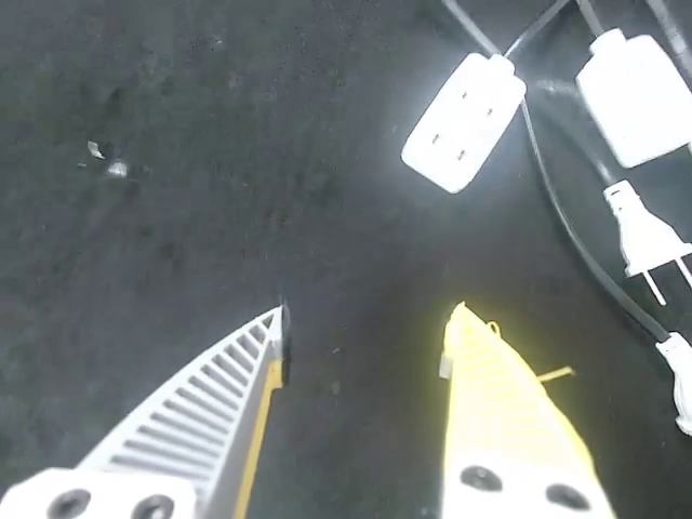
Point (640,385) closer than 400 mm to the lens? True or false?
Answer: True
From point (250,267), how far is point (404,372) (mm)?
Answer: 70 mm
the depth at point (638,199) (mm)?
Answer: 196 mm
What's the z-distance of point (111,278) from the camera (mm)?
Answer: 181 mm
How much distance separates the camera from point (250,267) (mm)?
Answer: 186 mm
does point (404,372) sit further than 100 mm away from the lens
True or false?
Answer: True
